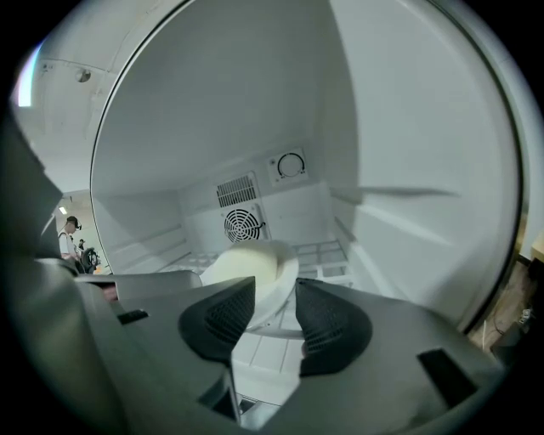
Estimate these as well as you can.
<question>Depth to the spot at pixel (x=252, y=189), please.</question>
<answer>0.233 meters</answer>
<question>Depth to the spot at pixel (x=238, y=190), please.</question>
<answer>0.242 meters</answer>
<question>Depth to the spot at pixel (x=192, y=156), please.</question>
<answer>0.162 meters</answer>
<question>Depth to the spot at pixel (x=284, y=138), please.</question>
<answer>0.179 meters</answer>
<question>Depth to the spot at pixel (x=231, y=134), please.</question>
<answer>0.139 meters</answer>
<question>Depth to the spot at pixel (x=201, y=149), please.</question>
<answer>0.153 meters</answer>
